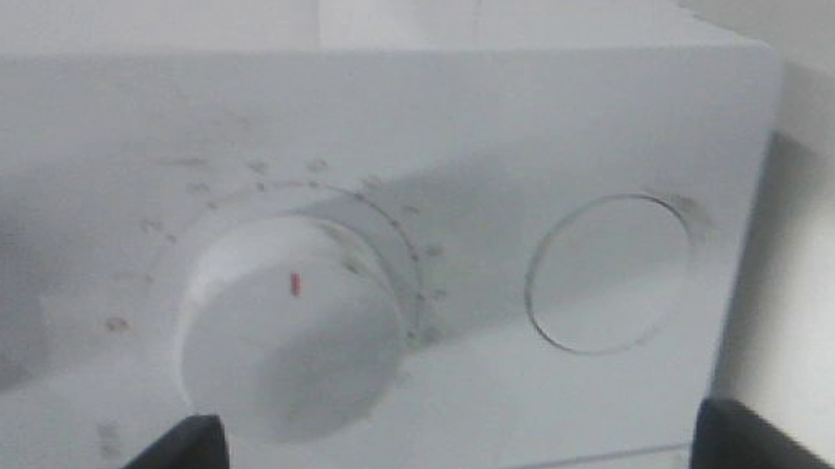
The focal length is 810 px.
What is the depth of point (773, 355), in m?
0.18
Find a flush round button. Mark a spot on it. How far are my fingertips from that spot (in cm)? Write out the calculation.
Where the fingertips would meet: at (447, 467), depth ≈ 12.0 cm
Flush round button: at (609, 272), depth ≈ 15.7 cm
Forward = object depth - fingertip depth = 15.7 - 12.0 = 3.7 cm
Right of the fingertips ≈ 3.1 cm
Down from the fingertips ≈ -2.8 cm
Total distance = √(forward² + right² + down²) = √(3.7² + 3.1² + (-2.8)²) = 5.6 cm
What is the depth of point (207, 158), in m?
0.13
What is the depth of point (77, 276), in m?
0.13
